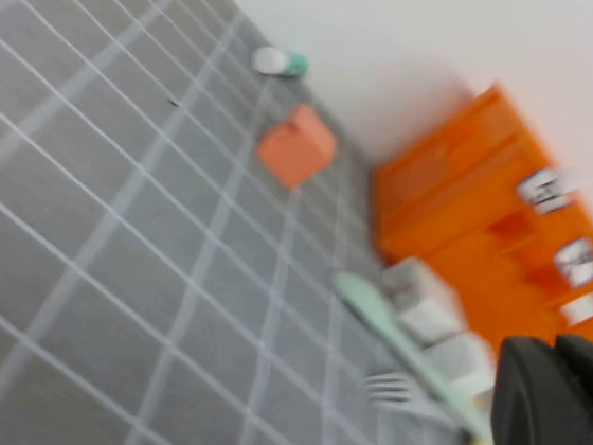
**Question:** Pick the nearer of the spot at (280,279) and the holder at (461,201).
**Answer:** The spot at (280,279).

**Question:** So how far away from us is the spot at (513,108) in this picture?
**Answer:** ~45.8cm.

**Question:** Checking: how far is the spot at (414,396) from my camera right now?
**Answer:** ~37.5cm.

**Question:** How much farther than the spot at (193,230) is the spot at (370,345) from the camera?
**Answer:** ~8.5cm.

